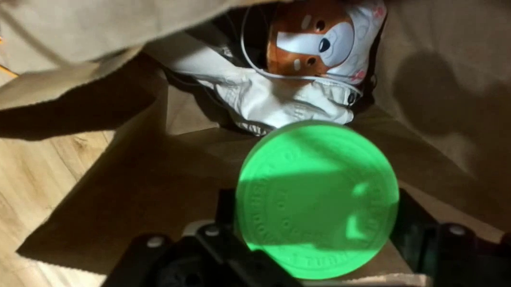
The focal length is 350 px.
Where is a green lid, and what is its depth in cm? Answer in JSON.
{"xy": [317, 193], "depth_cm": 14.4}
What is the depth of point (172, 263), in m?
0.110
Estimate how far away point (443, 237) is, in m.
0.119
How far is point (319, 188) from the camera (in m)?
0.143
